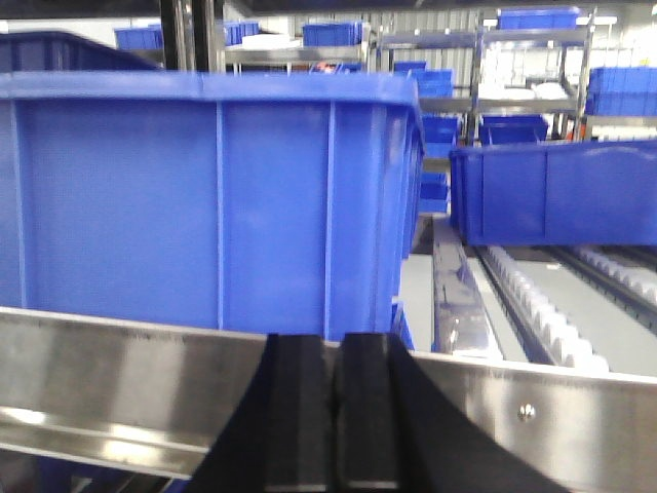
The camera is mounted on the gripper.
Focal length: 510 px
> Point to a shelf rail.
(124, 381)
> How far is the spot at (72, 435) from me, looking through this camera? Round it.
33 centimetres
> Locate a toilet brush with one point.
I can't spot any toilet brush.
